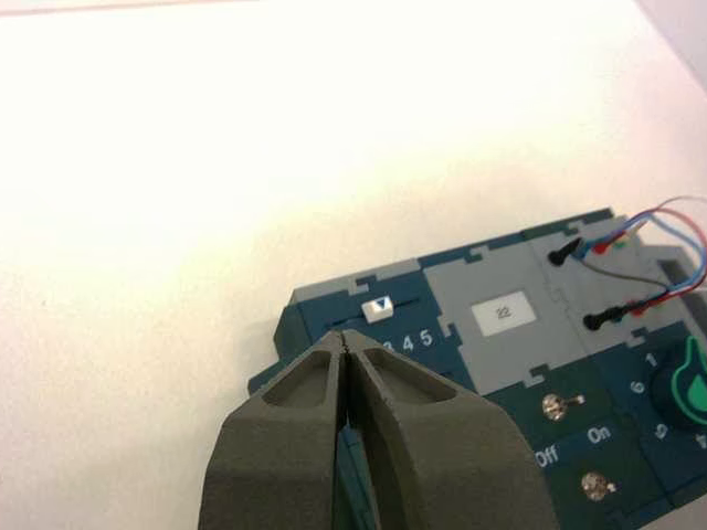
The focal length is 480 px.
pixel x=123, y=481 z-depth: 335 mm
the knob seen at x=697, y=389 z-depth: 352 mm
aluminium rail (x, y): Aluminium rail not visible
